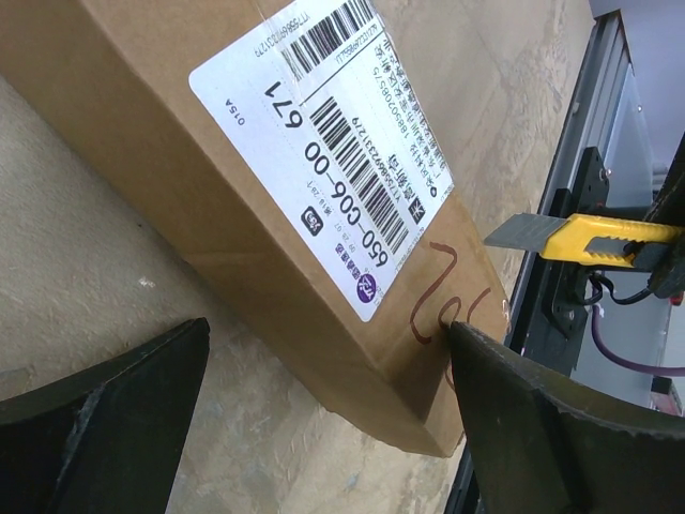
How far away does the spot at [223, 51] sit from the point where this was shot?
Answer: 0.086 m
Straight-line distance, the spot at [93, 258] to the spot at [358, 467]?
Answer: 0.167 m
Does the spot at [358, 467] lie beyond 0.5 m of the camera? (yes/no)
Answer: no
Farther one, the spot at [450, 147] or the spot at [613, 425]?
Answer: the spot at [450, 147]
